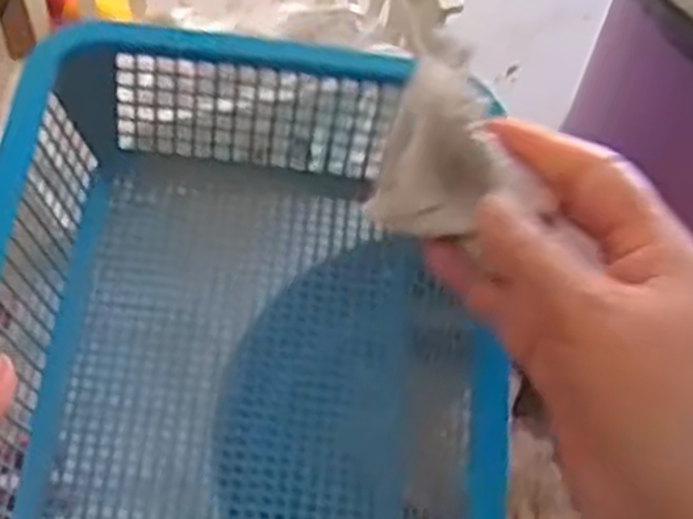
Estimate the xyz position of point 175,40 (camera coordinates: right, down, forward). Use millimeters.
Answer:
(-80, -100, 453)

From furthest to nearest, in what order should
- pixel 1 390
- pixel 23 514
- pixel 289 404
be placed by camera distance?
pixel 289 404
pixel 23 514
pixel 1 390

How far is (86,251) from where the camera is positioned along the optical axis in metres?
0.459

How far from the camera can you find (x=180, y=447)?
433 mm

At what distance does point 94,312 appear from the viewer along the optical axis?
0.449m

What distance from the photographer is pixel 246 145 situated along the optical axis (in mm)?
492

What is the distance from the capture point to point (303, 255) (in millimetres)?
486

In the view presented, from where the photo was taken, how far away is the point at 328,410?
44.7cm

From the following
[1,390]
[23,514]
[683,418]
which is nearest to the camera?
[683,418]

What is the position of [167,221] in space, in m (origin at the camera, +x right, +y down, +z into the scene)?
(-0.091, -0.019, 0.486)

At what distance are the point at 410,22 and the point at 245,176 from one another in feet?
1.398

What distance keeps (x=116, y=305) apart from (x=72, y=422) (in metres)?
0.061

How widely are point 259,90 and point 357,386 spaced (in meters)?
0.148

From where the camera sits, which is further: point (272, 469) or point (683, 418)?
point (272, 469)

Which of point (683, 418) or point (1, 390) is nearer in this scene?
point (683, 418)

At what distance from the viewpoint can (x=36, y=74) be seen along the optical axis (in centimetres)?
43.1

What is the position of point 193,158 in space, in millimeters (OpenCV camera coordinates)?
(-79, -51, 497)

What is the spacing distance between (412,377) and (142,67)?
193 mm

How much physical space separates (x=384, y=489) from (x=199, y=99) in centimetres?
20.4

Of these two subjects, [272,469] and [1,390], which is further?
[272,469]

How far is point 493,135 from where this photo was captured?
0.353 metres

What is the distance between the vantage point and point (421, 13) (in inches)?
34.02

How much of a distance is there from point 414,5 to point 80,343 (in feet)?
1.746
